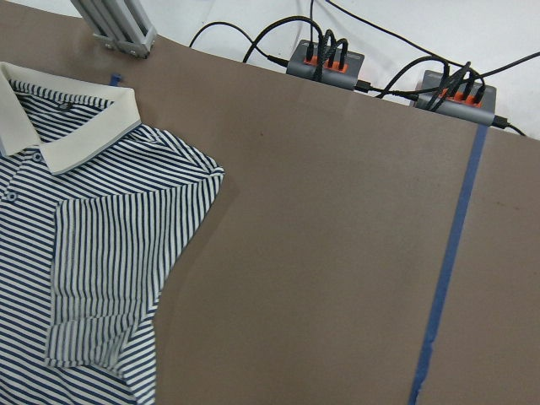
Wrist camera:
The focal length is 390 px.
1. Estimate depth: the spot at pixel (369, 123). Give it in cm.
I'd estimate 41.4 centimetres.
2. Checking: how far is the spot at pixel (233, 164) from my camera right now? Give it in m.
Maybe 0.415 metres.
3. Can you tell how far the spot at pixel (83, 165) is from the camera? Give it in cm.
Estimated at 42.2 centimetres.
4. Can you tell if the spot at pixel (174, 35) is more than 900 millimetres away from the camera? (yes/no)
no
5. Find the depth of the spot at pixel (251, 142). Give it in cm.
The depth is 42.0 centimetres.
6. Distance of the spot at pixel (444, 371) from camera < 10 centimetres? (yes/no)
no
